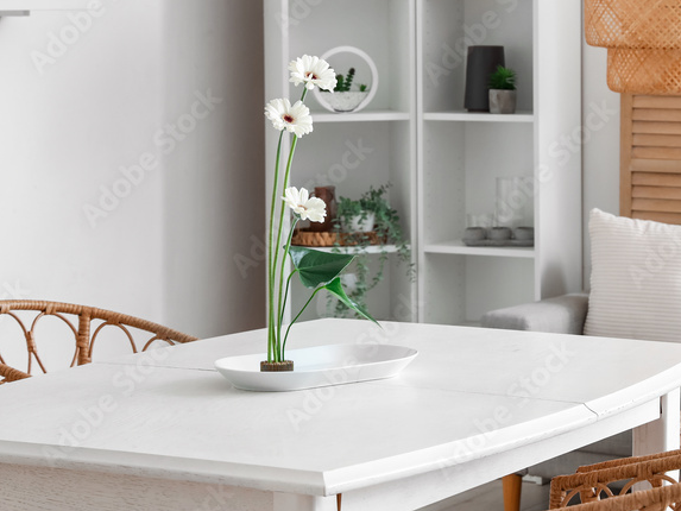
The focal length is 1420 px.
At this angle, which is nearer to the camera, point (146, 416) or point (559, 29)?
point (146, 416)

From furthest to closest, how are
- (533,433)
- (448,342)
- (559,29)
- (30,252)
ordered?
(559,29) > (30,252) > (448,342) > (533,433)

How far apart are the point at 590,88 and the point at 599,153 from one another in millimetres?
222

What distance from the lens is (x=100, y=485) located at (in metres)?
2.03

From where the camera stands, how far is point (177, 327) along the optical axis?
4369 millimetres

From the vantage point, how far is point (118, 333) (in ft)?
13.6

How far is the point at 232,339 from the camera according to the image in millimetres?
2933

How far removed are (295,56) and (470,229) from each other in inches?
31.1

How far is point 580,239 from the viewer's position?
4790 millimetres

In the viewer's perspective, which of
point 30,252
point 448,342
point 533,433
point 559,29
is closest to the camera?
point 533,433

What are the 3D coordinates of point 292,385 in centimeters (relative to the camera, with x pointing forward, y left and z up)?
(235, 8, -21)

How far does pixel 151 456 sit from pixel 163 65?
245 cm

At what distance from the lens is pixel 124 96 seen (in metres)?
4.09

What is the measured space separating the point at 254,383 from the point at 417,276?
2231 mm

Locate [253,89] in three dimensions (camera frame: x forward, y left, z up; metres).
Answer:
(4.61, 0.28, 0.54)

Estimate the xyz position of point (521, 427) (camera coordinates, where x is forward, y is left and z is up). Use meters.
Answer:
(2.07, -0.26, -0.25)

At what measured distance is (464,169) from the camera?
4.86 meters

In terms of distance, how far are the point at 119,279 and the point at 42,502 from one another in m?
2.07

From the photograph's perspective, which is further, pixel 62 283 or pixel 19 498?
pixel 62 283

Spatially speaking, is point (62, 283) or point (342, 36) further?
point (342, 36)

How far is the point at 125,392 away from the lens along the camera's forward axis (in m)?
2.38

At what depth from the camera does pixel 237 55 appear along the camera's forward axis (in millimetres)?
4542

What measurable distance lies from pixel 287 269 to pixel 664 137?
4.34ft
